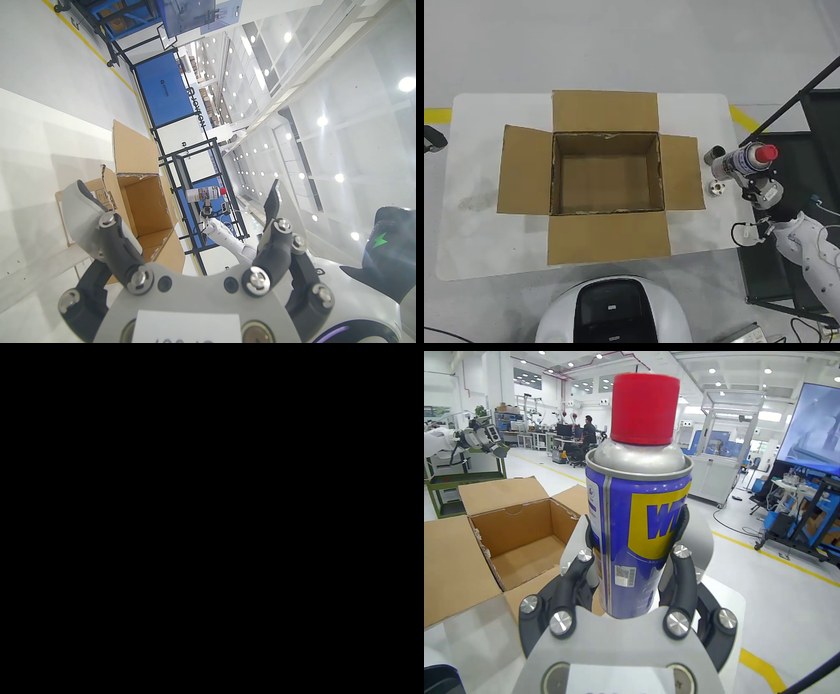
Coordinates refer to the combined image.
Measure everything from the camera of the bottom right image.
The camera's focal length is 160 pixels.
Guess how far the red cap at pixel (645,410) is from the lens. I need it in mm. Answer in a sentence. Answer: The distance between the lens and the red cap at pixel (645,410) is 65 mm.
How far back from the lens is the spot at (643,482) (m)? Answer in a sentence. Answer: From the lens, the spot at (643,482) is about 0.069 m away.
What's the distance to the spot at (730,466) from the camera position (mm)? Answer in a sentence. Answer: Looking through the camera, the spot at (730,466) is about 2734 mm away.
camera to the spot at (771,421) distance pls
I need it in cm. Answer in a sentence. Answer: From the viewpoint of this photo, the spot at (771,421) is 444.5 cm away.
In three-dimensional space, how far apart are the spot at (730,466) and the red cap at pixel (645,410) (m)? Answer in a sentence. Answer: The distance from the spot at (730,466) to the red cap at pixel (645,410) is 3.407 m.
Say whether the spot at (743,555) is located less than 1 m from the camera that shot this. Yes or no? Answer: No.
